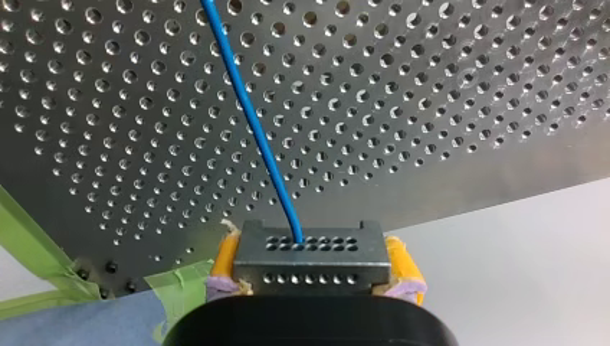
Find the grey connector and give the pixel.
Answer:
(310, 245)

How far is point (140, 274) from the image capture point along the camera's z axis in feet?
1.280

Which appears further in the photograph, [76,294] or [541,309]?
[541,309]

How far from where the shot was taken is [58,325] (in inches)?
19.28

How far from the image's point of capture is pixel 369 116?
300 millimetres

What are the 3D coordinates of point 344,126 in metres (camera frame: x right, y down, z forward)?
(0.027, -0.042, 0.304)

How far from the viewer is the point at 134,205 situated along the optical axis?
34.1 centimetres

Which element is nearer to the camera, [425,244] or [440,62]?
[440,62]

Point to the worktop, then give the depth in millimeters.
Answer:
(430, 107), 290 millimeters

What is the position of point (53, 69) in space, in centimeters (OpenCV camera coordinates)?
(-15.5, -7.1, 26.7)

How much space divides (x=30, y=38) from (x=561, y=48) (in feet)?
1.046

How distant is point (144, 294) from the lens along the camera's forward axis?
0.477 metres

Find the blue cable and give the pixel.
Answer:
(255, 121)

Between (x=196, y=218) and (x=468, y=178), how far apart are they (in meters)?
0.216

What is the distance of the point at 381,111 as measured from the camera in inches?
11.51

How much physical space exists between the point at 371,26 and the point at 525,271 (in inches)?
11.57

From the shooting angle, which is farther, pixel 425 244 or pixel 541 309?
pixel 541 309

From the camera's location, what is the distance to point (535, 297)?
44.6 cm

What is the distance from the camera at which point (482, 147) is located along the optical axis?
12.33 inches

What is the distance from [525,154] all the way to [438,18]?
130 millimetres
